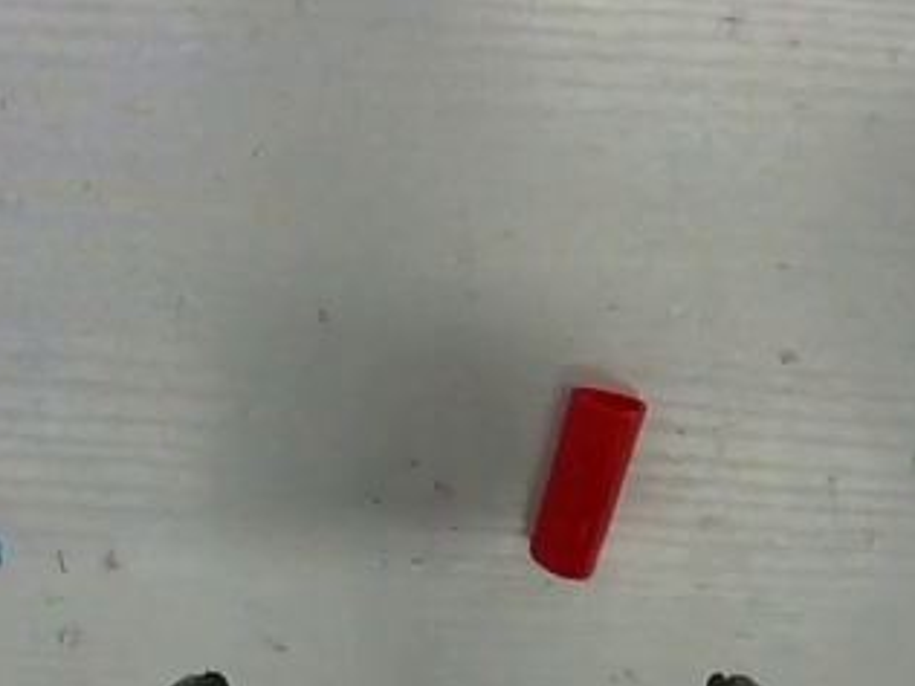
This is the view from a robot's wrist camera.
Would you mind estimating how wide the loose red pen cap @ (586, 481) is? 1.3 cm
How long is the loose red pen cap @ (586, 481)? 3.2 cm
